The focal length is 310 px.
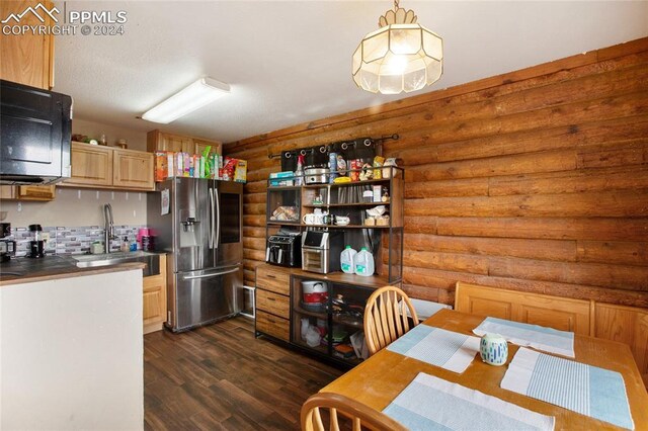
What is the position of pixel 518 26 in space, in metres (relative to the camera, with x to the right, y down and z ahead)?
(1.12, -1.08, 1.79)

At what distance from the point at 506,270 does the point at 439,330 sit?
97 cm

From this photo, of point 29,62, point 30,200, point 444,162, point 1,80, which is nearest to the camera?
point 1,80

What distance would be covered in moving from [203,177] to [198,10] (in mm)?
2631

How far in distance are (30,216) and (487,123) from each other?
458 centimetres

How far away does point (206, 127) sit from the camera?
386cm

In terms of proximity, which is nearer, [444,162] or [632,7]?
[632,7]

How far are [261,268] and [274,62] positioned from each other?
2.16 meters

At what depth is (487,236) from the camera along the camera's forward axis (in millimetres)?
2432

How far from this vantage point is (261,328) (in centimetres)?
347

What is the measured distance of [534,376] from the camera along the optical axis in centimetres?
125

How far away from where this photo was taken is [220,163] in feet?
14.0

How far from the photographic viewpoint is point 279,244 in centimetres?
347

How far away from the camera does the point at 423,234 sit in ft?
9.08

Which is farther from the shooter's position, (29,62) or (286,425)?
(286,425)

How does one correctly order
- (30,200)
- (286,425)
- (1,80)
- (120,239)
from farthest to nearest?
1. (120,239)
2. (30,200)
3. (286,425)
4. (1,80)

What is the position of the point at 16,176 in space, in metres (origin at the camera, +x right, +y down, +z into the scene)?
(-1.42, -0.18, 1.44)

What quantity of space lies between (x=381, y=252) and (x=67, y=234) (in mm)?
3542

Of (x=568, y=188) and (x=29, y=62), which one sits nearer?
(x=29, y=62)

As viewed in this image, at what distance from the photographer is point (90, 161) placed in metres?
3.41

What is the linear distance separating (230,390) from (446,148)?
2662 mm

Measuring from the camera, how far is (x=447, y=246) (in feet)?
8.62

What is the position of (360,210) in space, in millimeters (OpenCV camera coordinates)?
(371, -46, 3131)
